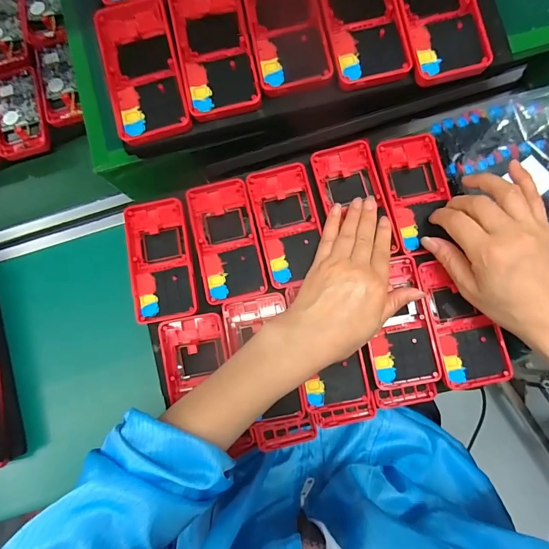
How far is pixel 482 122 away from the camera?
0.396 meters

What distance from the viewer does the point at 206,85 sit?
0.316m

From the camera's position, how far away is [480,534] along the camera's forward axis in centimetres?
27.1

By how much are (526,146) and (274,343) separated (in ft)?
1.191

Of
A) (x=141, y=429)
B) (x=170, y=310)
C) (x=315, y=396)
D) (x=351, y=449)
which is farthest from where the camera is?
(x=351, y=449)

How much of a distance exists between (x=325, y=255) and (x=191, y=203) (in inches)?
5.98

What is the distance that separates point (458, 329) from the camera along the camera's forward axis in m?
0.331

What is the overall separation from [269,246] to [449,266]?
17.2 cm

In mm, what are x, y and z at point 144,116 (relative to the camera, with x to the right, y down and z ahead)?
(-113, -138, 321)

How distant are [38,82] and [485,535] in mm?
725

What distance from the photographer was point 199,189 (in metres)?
0.377

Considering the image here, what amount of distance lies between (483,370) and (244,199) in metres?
0.286

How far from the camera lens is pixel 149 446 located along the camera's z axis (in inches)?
10.61

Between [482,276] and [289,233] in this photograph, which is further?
[289,233]

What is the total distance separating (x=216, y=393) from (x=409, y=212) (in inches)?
9.91

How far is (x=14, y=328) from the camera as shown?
1.526ft

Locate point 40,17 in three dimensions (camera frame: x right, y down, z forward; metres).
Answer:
(-0.329, -0.362, 0.533)

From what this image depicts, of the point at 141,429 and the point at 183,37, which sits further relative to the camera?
the point at 183,37

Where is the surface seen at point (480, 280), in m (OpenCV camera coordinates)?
(0.176, 0.005, 0.290)

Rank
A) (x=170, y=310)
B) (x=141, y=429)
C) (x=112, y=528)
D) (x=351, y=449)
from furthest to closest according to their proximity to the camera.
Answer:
(x=351, y=449) → (x=170, y=310) → (x=141, y=429) → (x=112, y=528)

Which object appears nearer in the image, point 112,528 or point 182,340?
point 112,528

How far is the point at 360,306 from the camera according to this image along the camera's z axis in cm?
28.7

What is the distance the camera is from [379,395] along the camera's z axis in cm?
35.3
